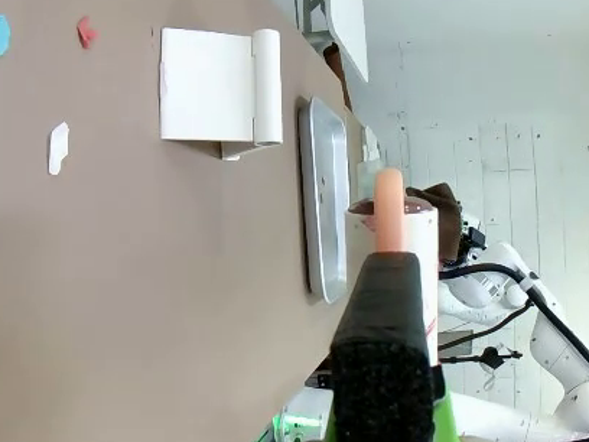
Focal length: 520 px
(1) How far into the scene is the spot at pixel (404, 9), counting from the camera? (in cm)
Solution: 372.4 centimetres
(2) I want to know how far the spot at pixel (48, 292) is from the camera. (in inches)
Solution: 11.9 inches
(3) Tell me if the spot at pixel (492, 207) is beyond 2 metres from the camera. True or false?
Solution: True
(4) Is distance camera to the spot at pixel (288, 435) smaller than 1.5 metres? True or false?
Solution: True
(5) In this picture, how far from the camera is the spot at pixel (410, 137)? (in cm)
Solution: 424.5 centimetres
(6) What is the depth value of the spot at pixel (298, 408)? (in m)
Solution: 1.112 metres
